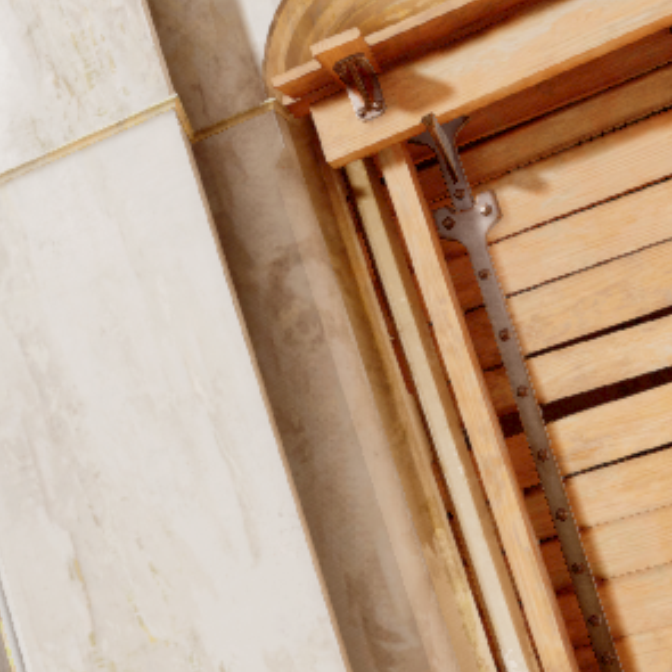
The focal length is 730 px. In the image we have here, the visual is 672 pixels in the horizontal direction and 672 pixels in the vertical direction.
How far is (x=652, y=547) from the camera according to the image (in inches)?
82.2

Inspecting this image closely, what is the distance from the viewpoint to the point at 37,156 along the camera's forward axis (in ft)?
7.48

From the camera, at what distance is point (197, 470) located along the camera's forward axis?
2.10 meters

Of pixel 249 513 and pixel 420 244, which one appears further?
pixel 420 244

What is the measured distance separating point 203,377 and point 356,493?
57cm

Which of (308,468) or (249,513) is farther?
(308,468)

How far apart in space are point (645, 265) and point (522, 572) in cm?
99

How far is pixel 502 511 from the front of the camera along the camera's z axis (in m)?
2.07

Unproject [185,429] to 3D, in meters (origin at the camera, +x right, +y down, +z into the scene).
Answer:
(-0.41, 0.27, 2.12)

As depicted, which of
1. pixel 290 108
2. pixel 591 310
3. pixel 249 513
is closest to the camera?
pixel 249 513

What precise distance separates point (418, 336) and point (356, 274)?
28cm

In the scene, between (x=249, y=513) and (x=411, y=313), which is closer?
(x=249, y=513)

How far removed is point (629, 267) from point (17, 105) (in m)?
1.90

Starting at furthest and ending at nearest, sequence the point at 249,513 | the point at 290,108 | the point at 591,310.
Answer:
the point at 290,108, the point at 591,310, the point at 249,513

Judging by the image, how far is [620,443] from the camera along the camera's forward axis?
213cm

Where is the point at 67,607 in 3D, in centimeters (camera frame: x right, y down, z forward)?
(-77, 80, 222)

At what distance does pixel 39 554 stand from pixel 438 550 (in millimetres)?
1181

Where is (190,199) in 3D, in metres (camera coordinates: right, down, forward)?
(-0.40, -0.38, 2.14)

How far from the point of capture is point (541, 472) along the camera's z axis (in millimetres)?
2194

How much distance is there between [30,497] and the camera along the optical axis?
227cm

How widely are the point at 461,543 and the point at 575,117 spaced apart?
1392mm

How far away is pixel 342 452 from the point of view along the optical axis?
7.27ft

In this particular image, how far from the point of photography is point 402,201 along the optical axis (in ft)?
7.27
